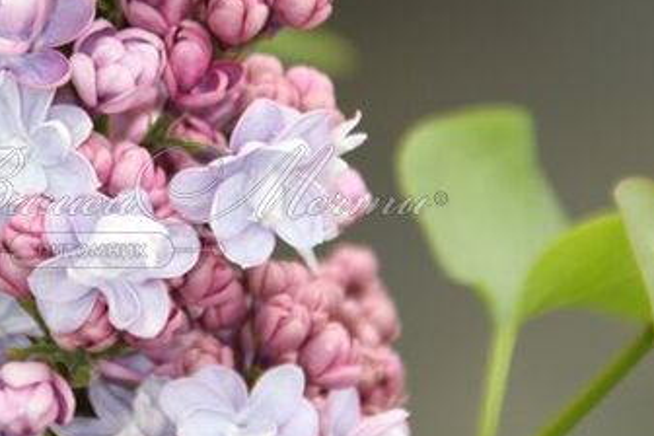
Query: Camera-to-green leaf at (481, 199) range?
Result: The depth is 582 mm.
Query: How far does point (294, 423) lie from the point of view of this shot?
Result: 450 mm.
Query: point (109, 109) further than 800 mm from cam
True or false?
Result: false
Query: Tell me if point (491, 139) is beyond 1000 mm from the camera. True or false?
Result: false
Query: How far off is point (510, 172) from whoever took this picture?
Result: 588 mm from the camera.
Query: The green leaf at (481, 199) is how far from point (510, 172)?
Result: Estimated: 9 mm.
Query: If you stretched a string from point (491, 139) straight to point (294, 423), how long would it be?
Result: Close to 146 mm.
